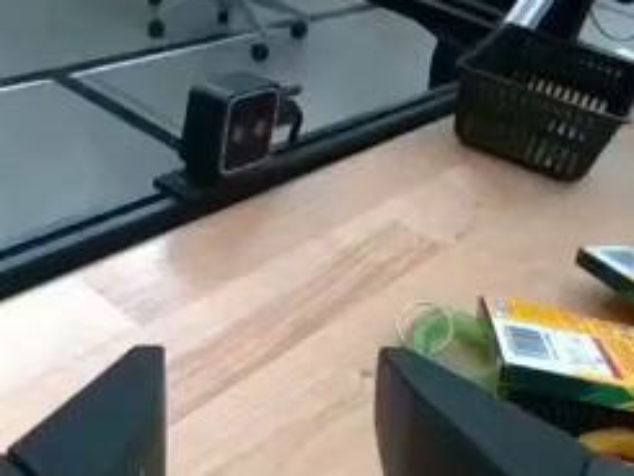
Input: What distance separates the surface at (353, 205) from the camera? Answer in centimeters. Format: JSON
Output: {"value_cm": 47.4}
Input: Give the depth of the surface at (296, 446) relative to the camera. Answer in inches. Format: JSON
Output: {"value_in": 12.0}
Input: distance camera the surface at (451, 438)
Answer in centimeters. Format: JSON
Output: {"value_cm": 8.4}
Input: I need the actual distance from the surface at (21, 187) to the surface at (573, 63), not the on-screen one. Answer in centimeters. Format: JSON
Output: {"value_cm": 152.0}
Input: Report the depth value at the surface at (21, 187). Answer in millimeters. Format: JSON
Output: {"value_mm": 1915}
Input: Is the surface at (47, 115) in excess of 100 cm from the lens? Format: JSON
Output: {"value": true}
